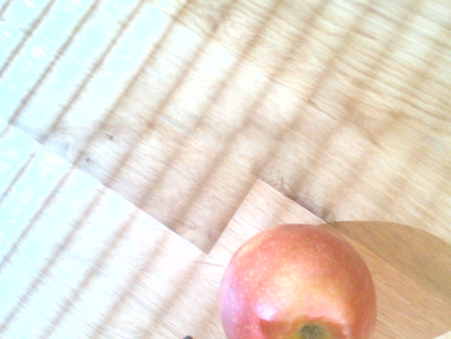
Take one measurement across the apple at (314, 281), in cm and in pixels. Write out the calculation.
Actual size ≈ 6.4 cm
Edges: (222, 281), (373, 281)
Apparent size = 373 − 222 = 151 px
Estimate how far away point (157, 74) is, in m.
0.24
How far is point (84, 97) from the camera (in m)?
0.24
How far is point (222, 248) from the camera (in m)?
0.23
